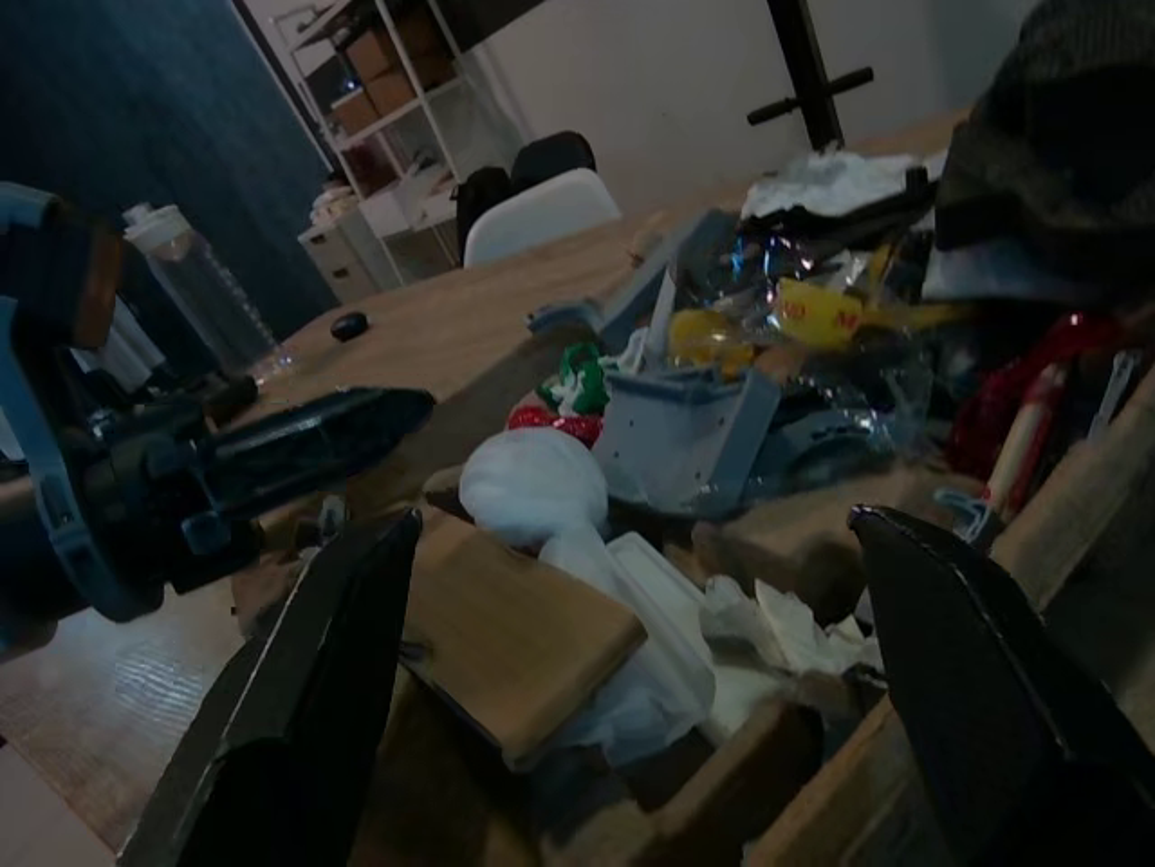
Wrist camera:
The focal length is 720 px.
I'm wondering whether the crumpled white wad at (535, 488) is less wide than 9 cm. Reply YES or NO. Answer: YES
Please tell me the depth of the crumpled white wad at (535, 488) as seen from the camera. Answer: 0.206 m
